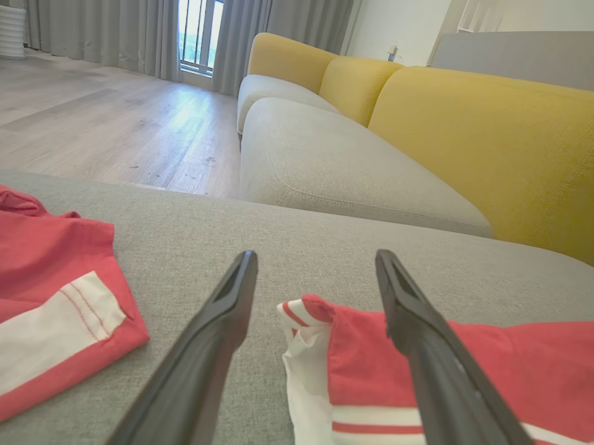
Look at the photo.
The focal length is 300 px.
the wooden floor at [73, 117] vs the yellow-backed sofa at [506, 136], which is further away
wooden floor
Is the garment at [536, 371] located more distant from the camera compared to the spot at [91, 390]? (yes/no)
Yes.
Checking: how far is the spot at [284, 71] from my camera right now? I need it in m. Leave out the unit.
2.526
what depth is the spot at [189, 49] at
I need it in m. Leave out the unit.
3.232
